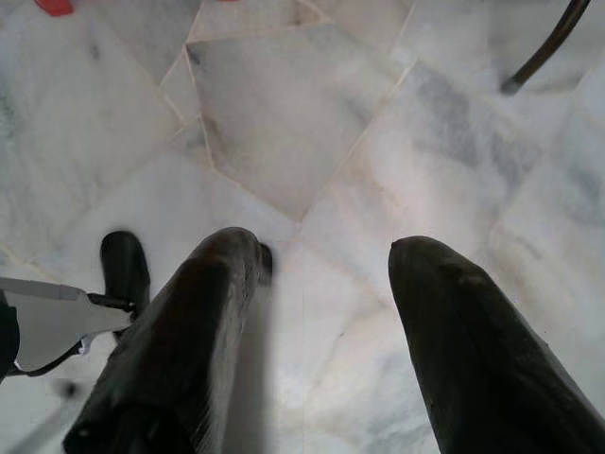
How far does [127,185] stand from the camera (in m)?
0.614

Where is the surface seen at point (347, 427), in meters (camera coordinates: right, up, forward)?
(0.075, -0.357, 0.645)

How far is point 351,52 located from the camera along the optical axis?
0.615 meters

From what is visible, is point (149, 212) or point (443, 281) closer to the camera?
point (443, 281)

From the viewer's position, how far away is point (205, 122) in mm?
614

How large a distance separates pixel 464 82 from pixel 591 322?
1.535ft

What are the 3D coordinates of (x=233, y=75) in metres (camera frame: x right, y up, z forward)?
(-0.114, 0.237, 0.612)

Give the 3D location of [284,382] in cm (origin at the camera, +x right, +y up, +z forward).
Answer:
(-3.4, -27.5, 63.5)

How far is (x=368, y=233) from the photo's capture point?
63.0cm

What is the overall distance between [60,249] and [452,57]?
721 millimetres

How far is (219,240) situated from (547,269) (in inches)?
28.14

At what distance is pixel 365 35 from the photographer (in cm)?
61.4

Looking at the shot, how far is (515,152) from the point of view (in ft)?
2.062

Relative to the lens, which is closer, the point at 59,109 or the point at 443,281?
the point at 443,281

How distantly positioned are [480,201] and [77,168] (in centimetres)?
67.1

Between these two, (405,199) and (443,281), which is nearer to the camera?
(443,281)

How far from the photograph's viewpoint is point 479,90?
622 millimetres

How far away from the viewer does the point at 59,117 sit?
608mm

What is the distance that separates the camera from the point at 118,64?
605 millimetres

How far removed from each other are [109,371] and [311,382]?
631 millimetres

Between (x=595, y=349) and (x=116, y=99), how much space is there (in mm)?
916
